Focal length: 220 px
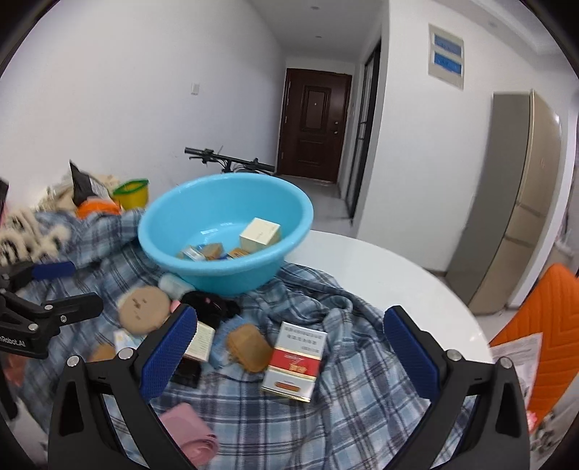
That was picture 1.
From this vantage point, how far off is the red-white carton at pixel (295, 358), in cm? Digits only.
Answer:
22.9
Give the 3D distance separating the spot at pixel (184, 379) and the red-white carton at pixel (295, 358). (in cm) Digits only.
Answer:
13.1
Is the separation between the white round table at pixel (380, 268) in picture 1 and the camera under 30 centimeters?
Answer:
no
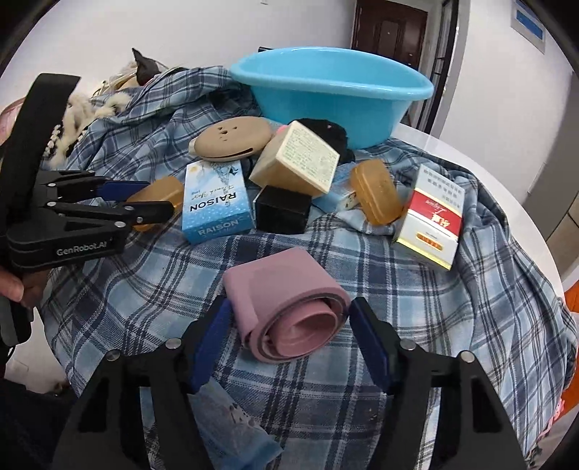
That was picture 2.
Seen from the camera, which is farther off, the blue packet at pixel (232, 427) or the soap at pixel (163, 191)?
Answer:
soap
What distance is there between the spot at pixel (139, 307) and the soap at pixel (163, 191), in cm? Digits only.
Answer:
10.7
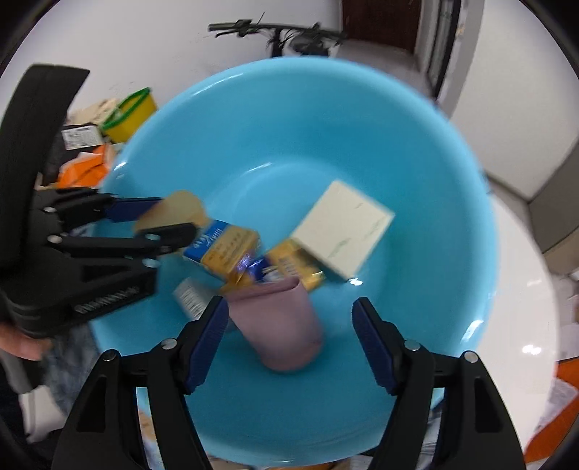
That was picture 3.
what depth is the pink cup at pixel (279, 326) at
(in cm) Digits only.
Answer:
15.0
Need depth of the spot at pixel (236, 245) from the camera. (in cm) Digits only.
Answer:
19.0
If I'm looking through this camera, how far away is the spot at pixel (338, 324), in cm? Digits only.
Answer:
18.9
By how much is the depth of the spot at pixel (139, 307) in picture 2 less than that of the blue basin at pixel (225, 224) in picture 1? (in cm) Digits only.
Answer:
37.6
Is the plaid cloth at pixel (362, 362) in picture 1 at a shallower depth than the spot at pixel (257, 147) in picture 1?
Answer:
yes
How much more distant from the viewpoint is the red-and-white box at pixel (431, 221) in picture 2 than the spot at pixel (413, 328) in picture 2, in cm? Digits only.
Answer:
2.4
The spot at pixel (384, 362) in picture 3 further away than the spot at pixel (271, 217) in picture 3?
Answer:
no
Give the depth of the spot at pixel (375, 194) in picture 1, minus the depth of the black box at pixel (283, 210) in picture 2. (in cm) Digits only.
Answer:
137.4
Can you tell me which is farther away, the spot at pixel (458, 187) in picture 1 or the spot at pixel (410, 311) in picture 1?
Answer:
spot at pixel (458, 187) in picture 1
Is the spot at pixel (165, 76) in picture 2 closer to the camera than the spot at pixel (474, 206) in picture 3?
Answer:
no
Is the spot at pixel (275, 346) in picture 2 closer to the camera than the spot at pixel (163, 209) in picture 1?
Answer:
yes
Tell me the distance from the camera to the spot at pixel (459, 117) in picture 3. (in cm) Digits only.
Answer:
88.1
